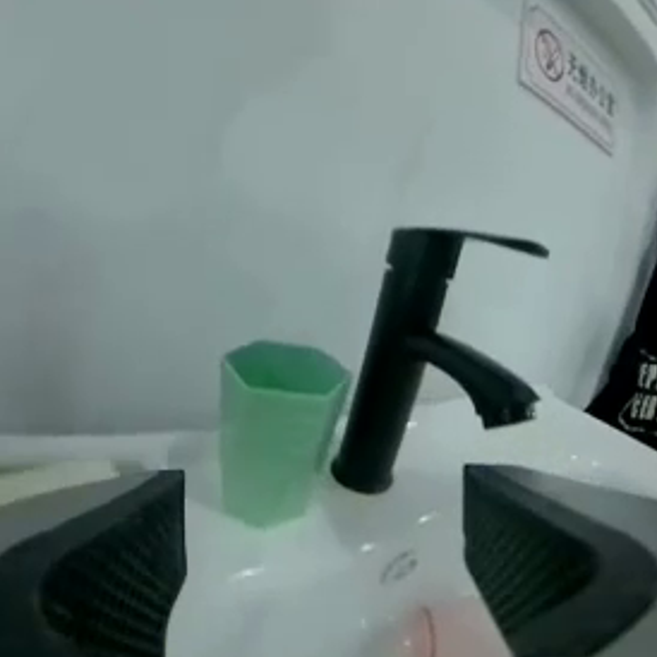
Give me the width of the green cup near (x=284, y=430), please. Report lengths in cm.
Answer:
The physical width of the green cup near (x=284, y=430) comes out to 5.9 centimetres.
Camera distance of the green cup near (x=284, y=430) in cm?
Answer:
The depth of the green cup near (x=284, y=430) is 16.6 centimetres.
